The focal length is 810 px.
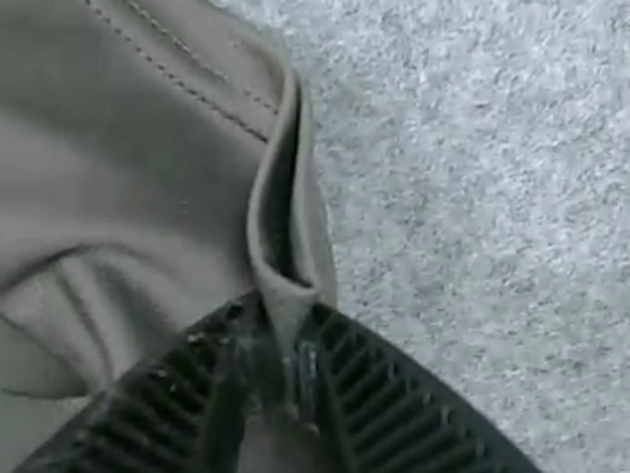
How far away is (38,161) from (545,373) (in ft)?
0.424

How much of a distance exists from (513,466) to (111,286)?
0.300ft

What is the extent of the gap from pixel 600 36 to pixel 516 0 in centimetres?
2.1

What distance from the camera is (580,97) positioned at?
0.598 feet

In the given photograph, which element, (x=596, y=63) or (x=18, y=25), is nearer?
(x=18, y=25)

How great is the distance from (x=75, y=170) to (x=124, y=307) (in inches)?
1.10

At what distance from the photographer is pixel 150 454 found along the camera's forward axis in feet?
0.316

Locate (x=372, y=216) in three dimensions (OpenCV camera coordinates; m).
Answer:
(0.013, -0.005, 0.185)

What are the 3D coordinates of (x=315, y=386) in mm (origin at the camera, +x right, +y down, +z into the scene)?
(0, 23, 123)

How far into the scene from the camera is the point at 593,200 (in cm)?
19.0

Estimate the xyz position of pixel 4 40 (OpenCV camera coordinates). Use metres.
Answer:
(-0.057, -0.036, 0.150)

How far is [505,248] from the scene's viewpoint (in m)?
0.191

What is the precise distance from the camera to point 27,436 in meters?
0.167

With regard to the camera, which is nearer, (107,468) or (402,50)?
(107,468)

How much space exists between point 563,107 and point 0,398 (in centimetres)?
13.5

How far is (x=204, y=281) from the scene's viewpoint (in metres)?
0.158

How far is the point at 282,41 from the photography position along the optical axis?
0.172 metres

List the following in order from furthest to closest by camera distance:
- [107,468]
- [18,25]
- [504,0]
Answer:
[504,0] → [18,25] → [107,468]

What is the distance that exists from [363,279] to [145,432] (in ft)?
0.313

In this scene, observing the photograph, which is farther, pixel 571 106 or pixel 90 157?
pixel 571 106

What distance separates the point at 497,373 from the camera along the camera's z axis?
0.201 meters

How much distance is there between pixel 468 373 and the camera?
0.656 ft

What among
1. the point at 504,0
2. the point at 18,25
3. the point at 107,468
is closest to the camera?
the point at 107,468
